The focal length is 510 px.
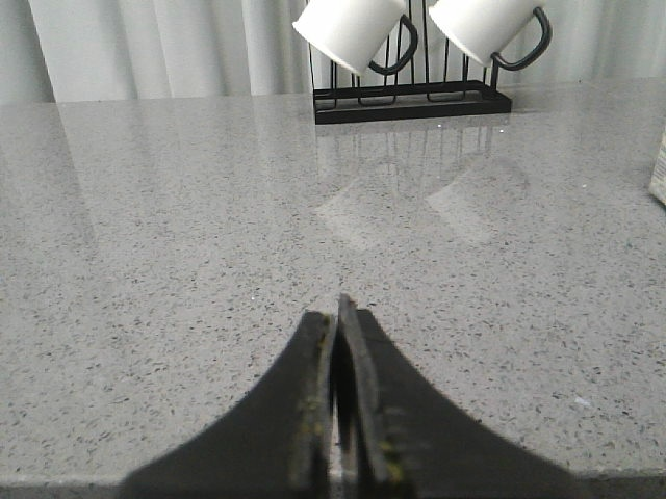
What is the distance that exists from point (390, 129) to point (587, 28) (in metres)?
0.385

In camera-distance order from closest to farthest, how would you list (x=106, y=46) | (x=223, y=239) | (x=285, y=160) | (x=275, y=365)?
(x=275, y=365)
(x=223, y=239)
(x=285, y=160)
(x=106, y=46)

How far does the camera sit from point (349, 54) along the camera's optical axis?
51.8cm

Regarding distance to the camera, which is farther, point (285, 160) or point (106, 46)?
point (106, 46)

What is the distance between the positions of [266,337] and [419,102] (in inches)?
19.40

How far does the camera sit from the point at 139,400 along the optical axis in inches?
8.16

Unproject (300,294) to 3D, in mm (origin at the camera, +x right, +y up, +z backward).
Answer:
(-18, -36, -272)

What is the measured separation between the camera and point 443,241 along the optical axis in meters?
0.318

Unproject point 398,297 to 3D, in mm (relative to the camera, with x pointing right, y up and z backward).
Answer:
(33, -37, -265)

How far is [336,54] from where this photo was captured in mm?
513

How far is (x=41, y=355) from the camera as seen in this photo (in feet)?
0.773

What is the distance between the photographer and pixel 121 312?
264 millimetres

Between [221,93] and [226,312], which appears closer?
[226,312]

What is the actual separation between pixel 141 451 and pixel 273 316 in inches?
3.46

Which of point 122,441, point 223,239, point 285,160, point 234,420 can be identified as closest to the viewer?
point 234,420

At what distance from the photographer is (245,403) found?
0.251 ft

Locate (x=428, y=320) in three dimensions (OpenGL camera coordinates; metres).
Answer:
(0.045, -0.045, -0.246)

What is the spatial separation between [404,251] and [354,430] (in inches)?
8.96

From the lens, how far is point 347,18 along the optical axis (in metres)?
0.503

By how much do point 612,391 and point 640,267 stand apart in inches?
4.24

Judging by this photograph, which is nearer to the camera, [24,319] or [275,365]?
[275,365]

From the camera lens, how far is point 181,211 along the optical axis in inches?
14.87

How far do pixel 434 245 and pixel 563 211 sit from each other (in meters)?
0.104
